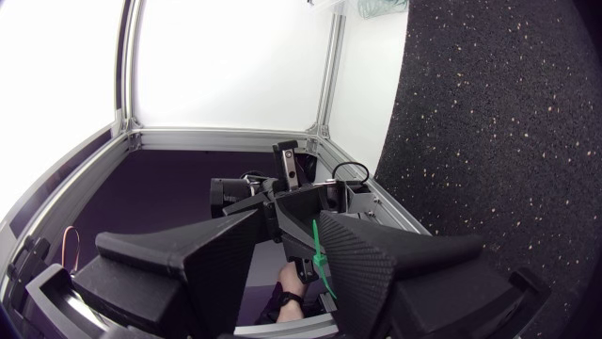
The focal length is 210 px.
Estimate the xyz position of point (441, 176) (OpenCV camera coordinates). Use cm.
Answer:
(27.0, 3.2, 31.7)

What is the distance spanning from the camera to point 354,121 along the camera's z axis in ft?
2.084

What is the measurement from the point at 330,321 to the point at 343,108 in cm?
62.9

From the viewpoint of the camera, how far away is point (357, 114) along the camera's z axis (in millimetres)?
614

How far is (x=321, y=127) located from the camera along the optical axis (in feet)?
2.644

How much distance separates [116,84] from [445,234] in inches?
38.27

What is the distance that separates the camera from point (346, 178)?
0.603m

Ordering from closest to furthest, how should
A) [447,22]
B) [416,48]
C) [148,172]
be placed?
[447,22] < [416,48] < [148,172]

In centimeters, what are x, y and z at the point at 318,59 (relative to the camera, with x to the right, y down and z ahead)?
(9.8, -37.0, 73.6)

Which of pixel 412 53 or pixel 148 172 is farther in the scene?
pixel 148 172

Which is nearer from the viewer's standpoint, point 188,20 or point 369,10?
point 369,10

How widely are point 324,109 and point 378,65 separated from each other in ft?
1.038

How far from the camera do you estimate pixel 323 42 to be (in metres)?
0.710

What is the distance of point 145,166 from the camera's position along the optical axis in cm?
240.6

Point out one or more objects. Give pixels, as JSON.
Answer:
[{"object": "tie", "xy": [320, 256]}]

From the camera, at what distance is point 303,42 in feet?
2.282

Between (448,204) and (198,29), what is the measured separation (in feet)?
2.770

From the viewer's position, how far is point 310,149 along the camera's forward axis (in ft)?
2.677
